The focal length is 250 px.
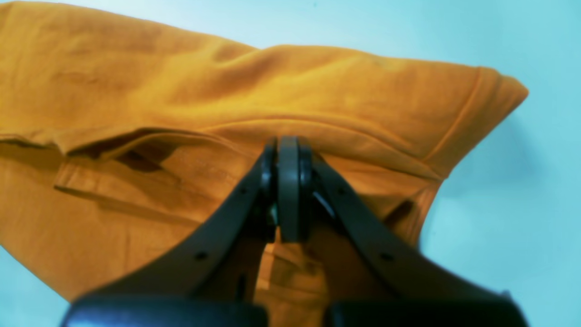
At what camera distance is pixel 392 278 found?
5.2 centimetres

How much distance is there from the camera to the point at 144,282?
49 millimetres

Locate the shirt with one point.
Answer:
(317,100)
